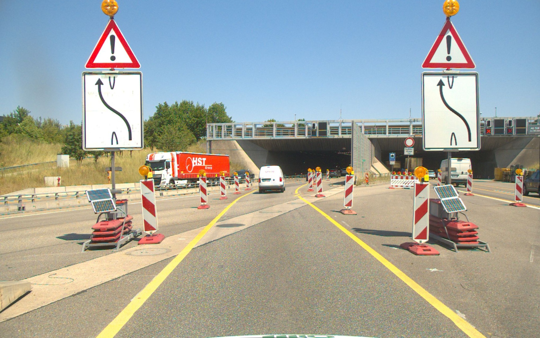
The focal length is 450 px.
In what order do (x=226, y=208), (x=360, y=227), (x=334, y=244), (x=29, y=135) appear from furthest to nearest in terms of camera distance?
(x=29, y=135) → (x=226, y=208) → (x=360, y=227) → (x=334, y=244)

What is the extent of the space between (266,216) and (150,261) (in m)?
6.96

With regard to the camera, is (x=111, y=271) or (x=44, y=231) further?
(x=44, y=231)

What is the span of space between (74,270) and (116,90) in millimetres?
4272

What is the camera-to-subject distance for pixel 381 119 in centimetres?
7122

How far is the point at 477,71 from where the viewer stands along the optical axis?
32.2 ft

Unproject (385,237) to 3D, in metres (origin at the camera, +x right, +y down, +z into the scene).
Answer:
(2.43, 1.49, 9.97)

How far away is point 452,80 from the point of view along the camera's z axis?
30.7ft

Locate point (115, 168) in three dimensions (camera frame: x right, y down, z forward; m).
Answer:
(-20.67, 0.23, 58.97)

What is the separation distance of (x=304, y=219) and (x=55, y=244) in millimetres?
6596

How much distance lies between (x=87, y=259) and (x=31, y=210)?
54.9 feet

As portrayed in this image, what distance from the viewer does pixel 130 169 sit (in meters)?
60.7

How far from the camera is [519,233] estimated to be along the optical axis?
1081cm

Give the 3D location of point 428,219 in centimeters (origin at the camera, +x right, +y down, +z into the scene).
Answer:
(291, 96, 858)

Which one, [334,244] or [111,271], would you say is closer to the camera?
[111,271]

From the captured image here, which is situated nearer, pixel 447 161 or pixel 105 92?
pixel 105 92

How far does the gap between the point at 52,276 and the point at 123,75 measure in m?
4.75

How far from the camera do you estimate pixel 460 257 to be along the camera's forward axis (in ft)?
25.8

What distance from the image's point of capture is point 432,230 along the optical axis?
336 inches

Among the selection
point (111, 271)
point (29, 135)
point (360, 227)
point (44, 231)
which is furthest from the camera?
point (29, 135)

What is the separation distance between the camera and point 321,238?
32.2 ft

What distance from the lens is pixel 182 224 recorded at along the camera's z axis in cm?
1252

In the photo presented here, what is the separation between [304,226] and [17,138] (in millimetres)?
77587
